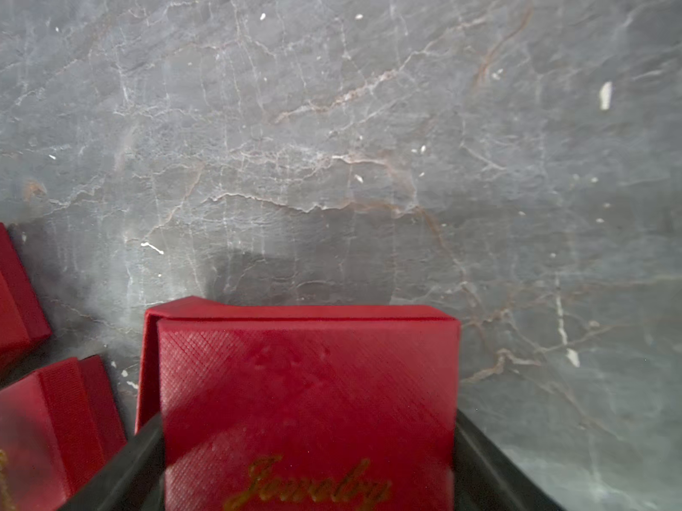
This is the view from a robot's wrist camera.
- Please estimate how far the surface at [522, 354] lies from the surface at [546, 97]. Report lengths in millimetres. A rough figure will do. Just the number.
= 92
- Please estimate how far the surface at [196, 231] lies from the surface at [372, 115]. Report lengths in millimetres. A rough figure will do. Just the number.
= 101
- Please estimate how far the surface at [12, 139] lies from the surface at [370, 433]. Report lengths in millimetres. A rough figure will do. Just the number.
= 262
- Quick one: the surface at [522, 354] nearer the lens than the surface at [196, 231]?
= Yes.
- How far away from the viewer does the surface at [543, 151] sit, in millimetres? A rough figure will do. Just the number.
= 118
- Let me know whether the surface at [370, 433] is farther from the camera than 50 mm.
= Yes.
